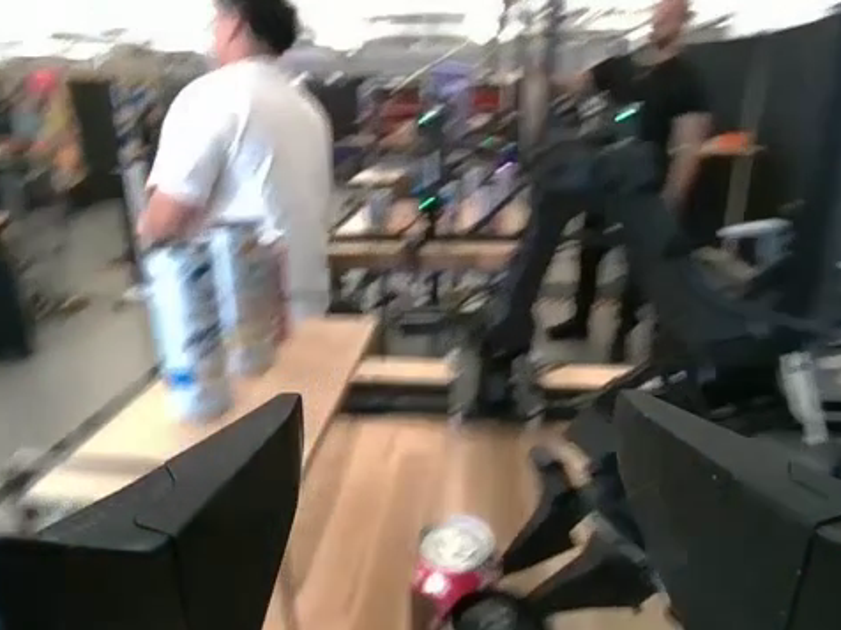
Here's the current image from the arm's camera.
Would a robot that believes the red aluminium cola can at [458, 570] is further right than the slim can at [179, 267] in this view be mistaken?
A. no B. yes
A. no
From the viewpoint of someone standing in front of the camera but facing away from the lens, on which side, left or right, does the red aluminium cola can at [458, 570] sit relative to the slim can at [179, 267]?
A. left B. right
B. right
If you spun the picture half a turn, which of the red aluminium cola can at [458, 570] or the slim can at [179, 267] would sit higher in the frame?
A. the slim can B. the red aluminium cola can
B. the red aluminium cola can
